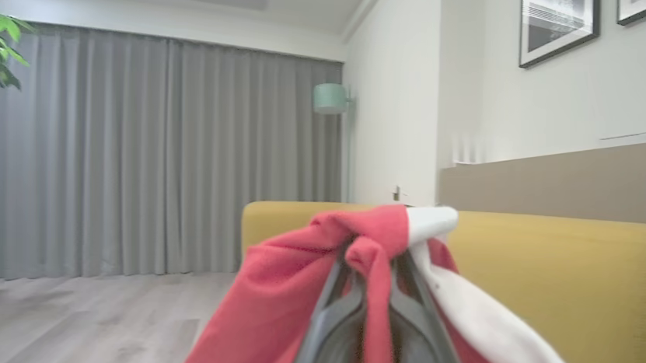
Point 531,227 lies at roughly 0.94 m from the camera.
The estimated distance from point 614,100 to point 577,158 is 0.36 m.
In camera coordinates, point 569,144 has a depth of 1.43 m.
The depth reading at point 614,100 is 1.25 m.
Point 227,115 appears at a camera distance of 3.60 m.
